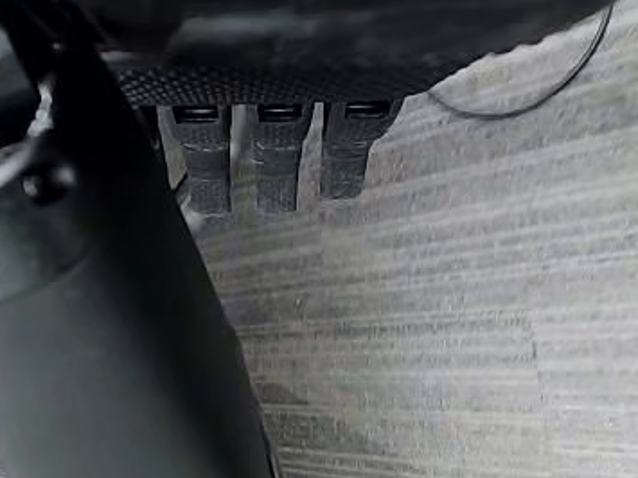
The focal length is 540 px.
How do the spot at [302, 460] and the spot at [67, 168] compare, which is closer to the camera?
The spot at [67, 168].

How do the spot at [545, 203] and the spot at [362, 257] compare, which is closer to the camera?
The spot at [545, 203].

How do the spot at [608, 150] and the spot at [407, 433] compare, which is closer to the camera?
The spot at [608, 150].

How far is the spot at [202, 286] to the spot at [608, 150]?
Roughly 24.8 in.

